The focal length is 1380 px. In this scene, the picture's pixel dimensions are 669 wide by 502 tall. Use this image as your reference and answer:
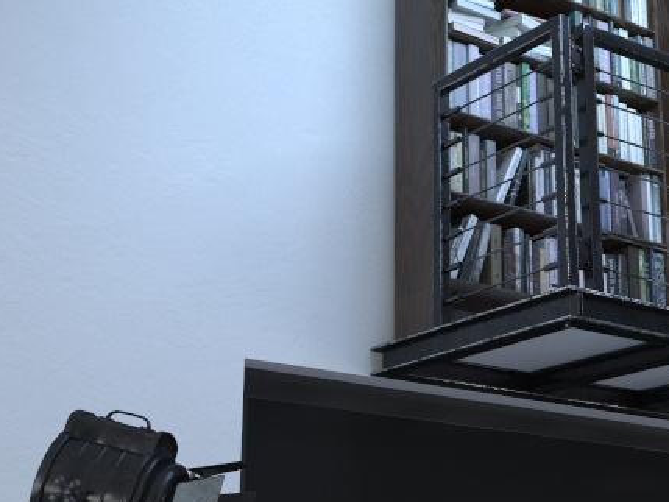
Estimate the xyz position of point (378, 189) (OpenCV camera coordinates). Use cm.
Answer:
(15, -21, 467)

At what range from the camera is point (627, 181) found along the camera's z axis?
508cm

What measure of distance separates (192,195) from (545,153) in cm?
129

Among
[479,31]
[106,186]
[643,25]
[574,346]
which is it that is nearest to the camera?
[106,186]

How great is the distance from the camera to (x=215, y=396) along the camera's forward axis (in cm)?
414

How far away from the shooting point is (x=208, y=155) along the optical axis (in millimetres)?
4327

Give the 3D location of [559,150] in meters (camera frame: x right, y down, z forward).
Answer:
(0.64, -0.29, 3.90)

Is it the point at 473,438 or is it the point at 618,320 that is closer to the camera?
the point at 618,320

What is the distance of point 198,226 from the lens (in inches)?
167

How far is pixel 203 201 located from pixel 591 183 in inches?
47.0

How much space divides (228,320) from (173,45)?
2.88 ft

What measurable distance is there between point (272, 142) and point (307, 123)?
0.54 ft

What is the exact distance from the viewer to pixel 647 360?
428cm

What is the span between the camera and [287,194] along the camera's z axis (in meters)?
4.46

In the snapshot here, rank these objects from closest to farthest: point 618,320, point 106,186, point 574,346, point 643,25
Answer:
point 618,320 < point 106,186 < point 574,346 < point 643,25

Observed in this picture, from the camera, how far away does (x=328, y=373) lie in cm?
443

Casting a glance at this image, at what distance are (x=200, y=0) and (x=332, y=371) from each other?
1.26 m

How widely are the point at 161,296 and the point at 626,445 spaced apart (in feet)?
6.66

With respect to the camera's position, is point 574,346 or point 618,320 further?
point 574,346

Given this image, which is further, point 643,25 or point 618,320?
point 643,25

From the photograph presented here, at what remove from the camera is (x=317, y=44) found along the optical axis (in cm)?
467

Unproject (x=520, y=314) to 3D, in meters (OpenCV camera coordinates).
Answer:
(0.53, 0.18, 3.93)

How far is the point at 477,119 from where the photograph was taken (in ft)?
15.1
